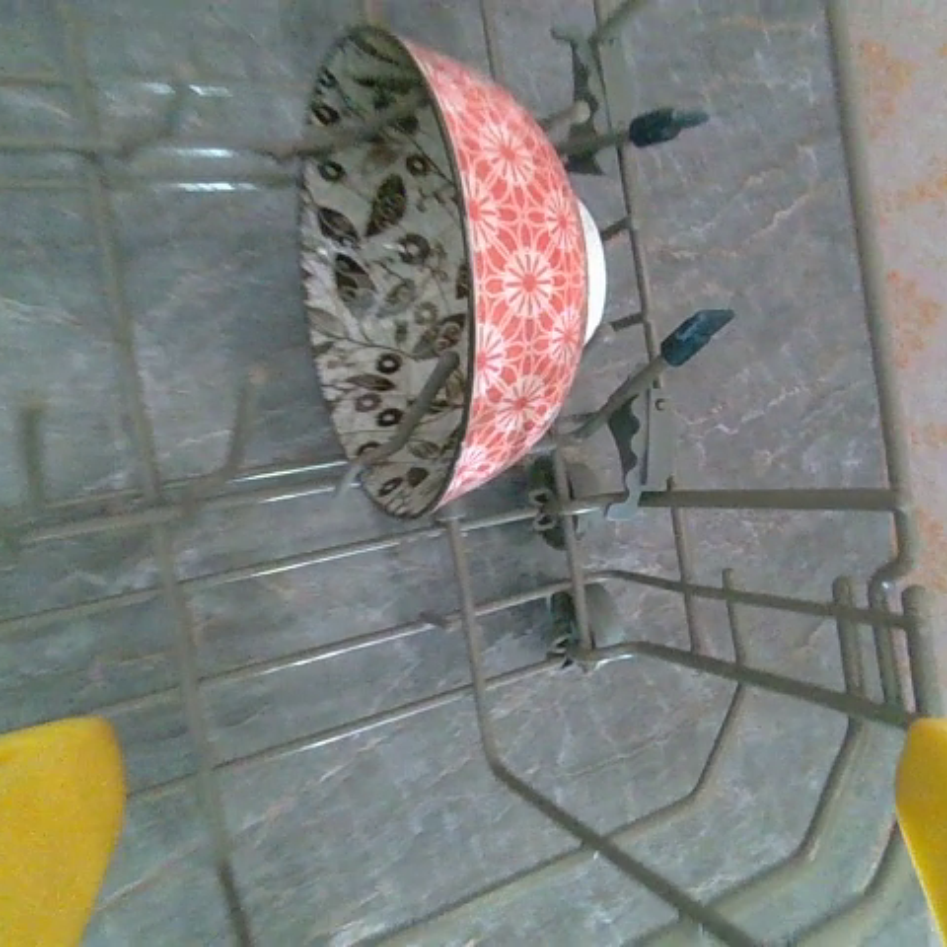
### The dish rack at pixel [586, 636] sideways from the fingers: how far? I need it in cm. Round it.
Right: 3 centimeters

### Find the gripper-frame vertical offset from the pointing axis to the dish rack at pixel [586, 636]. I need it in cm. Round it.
Down: 10 centimeters

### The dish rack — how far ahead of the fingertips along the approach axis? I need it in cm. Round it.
About 15 centimeters

